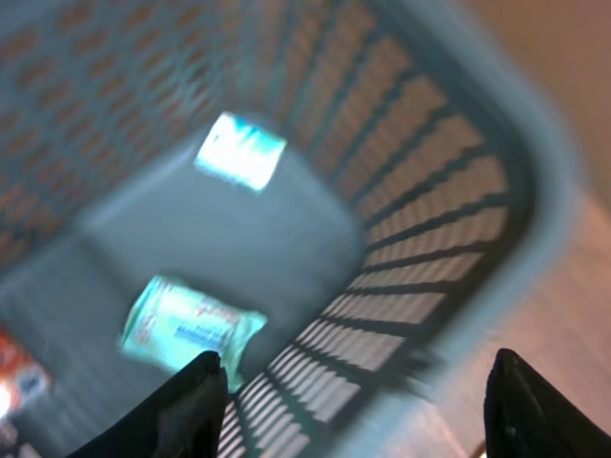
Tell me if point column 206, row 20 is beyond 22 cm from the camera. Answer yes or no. Yes
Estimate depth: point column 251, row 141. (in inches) Estimated at 17.3 in.
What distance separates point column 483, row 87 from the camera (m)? The depth is 0.234 m.
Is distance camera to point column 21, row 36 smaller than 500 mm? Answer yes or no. Yes
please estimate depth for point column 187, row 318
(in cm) Depth: 39.4 cm.
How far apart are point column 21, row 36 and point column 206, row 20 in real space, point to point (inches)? Just about 5.2 in.
